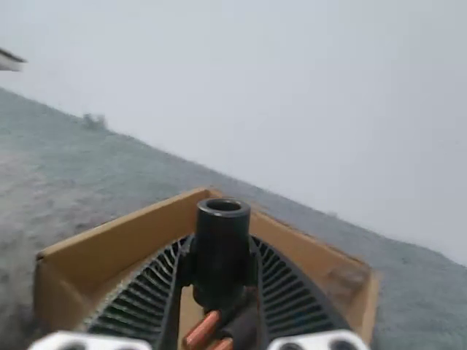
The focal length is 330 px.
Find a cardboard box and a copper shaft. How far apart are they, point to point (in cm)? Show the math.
Cardboard box: at (82, 267), depth ≈ 18.3 cm
Copper shaft: at (197, 338), depth ≈ 18.3 cm
Difference across the image ≈ 7.5 cm
Depth difference = 18.3 - 18.3 = 0.0 cm
Total distance = √(difference across the image² + depth difference²) = √(7.5² + 0.0²) = 7.5 cm
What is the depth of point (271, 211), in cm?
38.9
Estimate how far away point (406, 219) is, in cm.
40.9
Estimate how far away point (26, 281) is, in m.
0.193
